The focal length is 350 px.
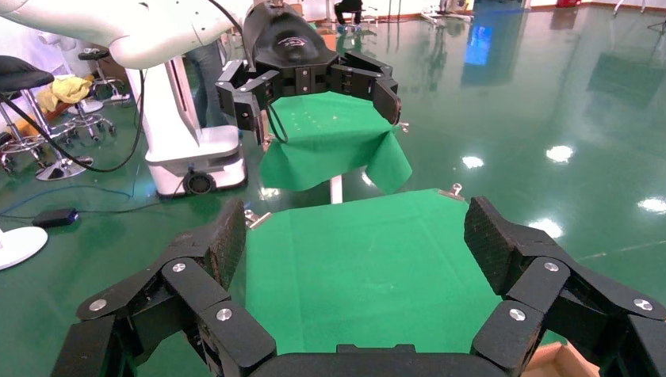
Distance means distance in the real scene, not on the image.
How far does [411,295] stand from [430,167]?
70.72 inches

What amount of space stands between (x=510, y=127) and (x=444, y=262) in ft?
8.263

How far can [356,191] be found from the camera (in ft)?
6.931

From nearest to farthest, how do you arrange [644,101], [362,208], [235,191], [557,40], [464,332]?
1. [464,332]
2. [362,208]
3. [235,191]
4. [644,101]
5. [557,40]

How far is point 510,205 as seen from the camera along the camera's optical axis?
2.014 metres

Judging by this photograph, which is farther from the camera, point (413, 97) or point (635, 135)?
point (413, 97)

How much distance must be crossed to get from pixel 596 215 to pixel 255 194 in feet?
6.751

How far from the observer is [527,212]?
1.954m

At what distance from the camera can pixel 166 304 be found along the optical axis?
95mm

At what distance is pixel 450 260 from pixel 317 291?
11.99 inches

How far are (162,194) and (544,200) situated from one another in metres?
2.506

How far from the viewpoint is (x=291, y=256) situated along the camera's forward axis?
79.6cm

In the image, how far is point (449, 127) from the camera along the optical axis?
289.2cm

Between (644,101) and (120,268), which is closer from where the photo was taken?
(120,268)

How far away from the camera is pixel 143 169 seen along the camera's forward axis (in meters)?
2.809

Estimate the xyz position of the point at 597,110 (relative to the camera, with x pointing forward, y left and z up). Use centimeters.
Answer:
(307.6, -238.2, 70.4)

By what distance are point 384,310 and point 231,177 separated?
2.056m

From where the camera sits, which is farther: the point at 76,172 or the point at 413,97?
the point at 413,97

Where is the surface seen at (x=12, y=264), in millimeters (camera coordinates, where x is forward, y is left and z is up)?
(1938, 1806, -431)

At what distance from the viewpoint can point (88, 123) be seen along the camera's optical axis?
3336 millimetres

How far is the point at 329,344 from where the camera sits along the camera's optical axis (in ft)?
1.983

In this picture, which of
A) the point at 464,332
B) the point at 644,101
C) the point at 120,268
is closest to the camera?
the point at 464,332

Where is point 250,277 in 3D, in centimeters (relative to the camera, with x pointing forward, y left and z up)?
(74.5, 17.7, -19.3)
